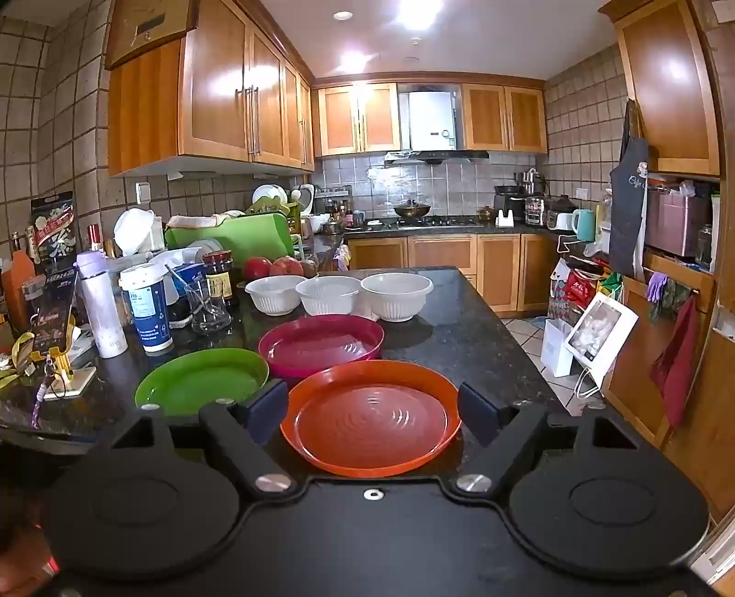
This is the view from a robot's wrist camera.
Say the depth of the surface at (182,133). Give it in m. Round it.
0.85 meters
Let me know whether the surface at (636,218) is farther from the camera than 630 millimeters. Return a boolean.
True
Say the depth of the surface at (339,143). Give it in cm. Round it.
278 centimeters
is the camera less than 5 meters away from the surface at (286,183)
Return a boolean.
True
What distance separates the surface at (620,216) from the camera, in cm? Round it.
132 centimeters
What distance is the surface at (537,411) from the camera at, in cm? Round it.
8 centimeters
